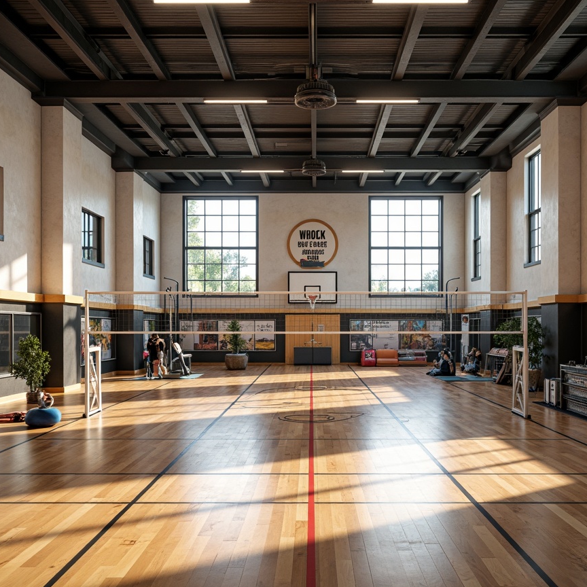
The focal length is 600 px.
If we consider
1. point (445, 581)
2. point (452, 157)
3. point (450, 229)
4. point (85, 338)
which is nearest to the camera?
point (445, 581)

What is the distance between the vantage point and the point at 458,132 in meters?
16.9

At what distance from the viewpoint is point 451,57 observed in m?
12.1

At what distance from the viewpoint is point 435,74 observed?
508 inches

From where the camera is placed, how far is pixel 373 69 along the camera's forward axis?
12657mm

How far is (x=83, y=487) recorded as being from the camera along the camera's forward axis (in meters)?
6.07

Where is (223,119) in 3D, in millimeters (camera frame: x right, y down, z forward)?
(-1837, -4587, 15991)

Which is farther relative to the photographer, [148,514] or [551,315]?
[551,315]

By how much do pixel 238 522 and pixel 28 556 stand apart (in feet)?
5.10

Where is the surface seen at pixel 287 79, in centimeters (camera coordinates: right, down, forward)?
(-14, -458, 1289)

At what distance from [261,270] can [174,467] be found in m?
16.4

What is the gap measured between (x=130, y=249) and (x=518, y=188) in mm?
11766

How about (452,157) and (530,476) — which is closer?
(530,476)

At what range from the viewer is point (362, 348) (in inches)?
904

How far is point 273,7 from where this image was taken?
10.1 metres

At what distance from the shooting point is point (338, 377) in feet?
58.7

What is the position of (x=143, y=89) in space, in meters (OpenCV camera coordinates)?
(-3.18, -4.33, 12.89)

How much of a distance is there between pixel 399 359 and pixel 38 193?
13.9 m

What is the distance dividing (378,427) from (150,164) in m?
12.9

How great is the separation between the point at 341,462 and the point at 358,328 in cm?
1630

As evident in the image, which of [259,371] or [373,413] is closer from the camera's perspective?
[373,413]

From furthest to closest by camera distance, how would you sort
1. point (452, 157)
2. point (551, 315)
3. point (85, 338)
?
point (452, 157)
point (551, 315)
point (85, 338)

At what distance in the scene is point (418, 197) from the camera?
2317 cm
